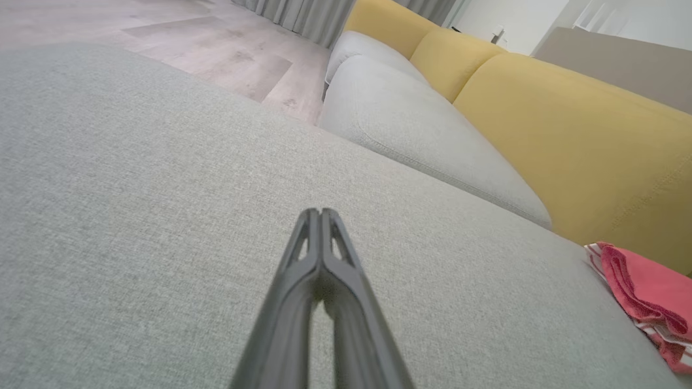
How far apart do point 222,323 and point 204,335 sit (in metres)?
0.011

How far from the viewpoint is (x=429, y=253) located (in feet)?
0.976

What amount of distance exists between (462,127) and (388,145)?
45.5 cm

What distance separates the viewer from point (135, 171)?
0.691 ft

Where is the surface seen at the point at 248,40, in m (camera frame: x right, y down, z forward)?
(-0.690, -1.090, 2.186)

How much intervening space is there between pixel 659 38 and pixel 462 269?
1795mm

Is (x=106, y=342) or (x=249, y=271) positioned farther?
(x=249, y=271)

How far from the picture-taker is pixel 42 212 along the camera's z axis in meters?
0.159

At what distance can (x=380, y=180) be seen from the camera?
0.374 meters

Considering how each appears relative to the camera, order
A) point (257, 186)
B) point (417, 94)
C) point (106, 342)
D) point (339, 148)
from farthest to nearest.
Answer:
point (417, 94), point (339, 148), point (257, 186), point (106, 342)

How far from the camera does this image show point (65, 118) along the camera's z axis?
0.221 m

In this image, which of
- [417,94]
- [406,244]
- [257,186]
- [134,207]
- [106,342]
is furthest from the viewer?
[417,94]

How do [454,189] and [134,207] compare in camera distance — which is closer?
[134,207]

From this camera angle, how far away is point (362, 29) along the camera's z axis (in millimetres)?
2597

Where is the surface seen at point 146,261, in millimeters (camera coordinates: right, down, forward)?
(-110, 37, 167)

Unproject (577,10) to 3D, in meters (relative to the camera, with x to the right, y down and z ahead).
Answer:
(1.154, -0.923, 1.633)

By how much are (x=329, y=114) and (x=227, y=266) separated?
84.6 cm

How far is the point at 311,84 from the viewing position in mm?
2043

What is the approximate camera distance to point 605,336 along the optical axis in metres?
0.331

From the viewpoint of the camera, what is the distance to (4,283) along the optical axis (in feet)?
0.416

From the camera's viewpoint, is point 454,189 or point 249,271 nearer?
point 249,271

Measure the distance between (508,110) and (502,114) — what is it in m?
0.028

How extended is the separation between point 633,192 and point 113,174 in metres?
0.919
